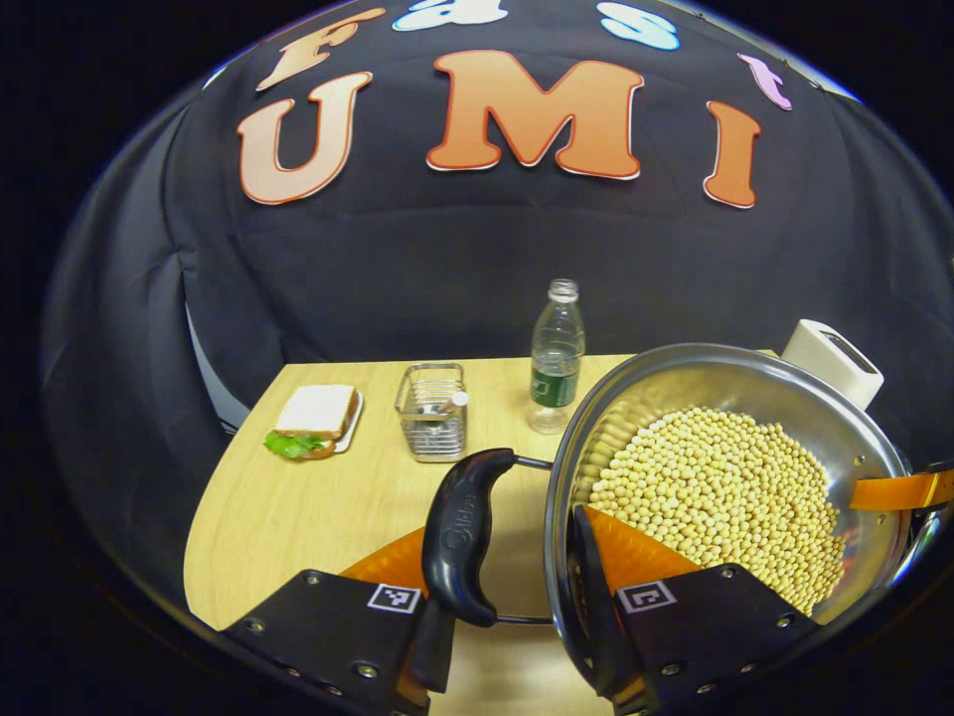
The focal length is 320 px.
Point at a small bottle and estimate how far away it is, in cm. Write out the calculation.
Position in the image: (558, 329)
Edge pixels: (532, 354), (581, 357)
Apparent size = sqrt((581 - 532)**2 + (357 - 354)**2) = 49 px
True size ~ 5.4 cm
Depth = focal length * true size / apparent size = 320 * 5.4 / 49 = 35.3 cm
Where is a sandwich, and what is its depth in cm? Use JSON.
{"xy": [316, 416], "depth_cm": 36.8}
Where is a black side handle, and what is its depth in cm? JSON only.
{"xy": [457, 528], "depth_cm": 9.4}
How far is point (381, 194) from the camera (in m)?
0.443
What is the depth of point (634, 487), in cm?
16.7
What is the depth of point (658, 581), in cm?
6.2
